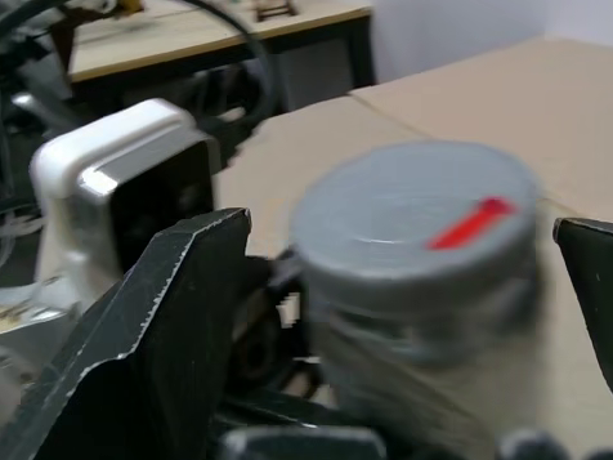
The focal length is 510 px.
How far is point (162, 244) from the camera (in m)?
0.074
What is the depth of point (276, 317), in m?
0.171
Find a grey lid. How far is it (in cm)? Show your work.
Position in the image: (366, 226)
Edge pixels: (291, 229), (533, 229)
Span in the image = 533 - 291 = 242 px
True span ≈ 4.6 cm
Depth = focal length · true span / span in the image = 510 · 4.6 / 242 = 9.7 cm
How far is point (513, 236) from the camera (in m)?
0.090
